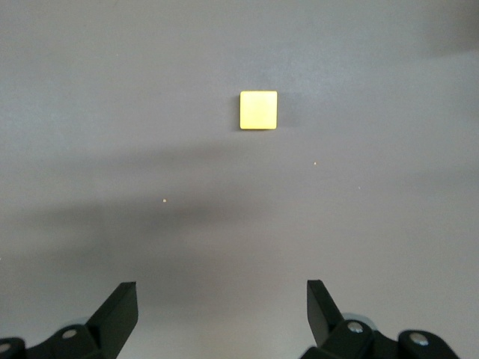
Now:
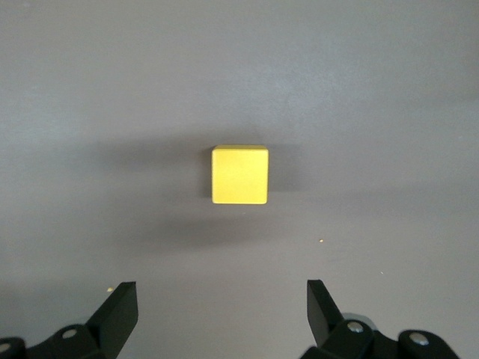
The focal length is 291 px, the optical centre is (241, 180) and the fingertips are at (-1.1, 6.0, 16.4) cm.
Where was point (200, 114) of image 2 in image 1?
[229, 72]
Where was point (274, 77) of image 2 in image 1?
[281, 45]
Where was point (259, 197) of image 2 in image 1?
[271, 124]
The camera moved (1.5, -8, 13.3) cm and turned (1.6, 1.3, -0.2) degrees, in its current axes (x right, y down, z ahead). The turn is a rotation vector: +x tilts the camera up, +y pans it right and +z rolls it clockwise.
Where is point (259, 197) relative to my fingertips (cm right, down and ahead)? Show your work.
Match in image 1: (271, 124)
Lens distortion: small
With the camera's turn undone = (271, 124) rotated by (-1.6, -1.3, 0.2) degrees = (264, 133)
Parallax in y = 133 - 197 = -64 px
Pixels from centre = 133 - 180 = -47 px
Depth = (focal length * move down - pixels from centre * move ahead) / parallax = (291 * (-8) - (-47) * 13.3) / (-64) = (-2328 - (-625.1)) / (-64) = -1702.9 / (-64) = 26.6 cm
Right of the camera = (x - centre x) * depth / focal length = (259 - 241) * 26.6 / 291 = 1.6 cm
Down from the camera = (y - centre y) * depth / focal length = (197 - 180) * 26.6 / 291 = 1.6 cm
From the fingertips = (right, down, depth) - fingertips = (1.6, 1.6, 26.6) - (-1.1, 6.0, 16.4) = (2.7, -4.4, 10.2) cm
Between the fingers? no
